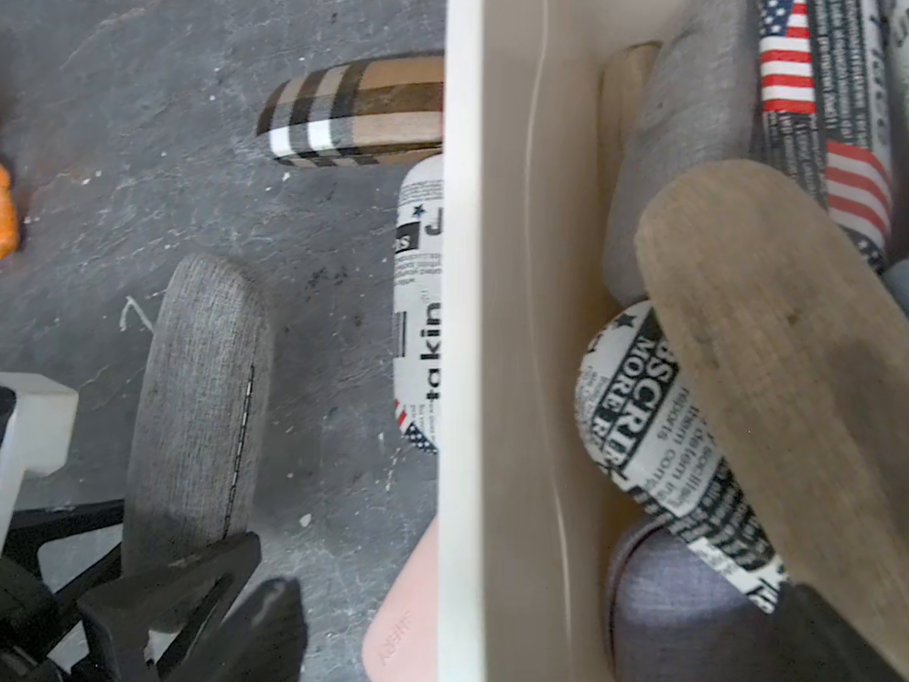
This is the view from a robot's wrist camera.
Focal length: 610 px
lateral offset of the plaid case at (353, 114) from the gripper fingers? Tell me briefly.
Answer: Close to 0.122 m left.
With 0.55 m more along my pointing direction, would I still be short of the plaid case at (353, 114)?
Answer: No.
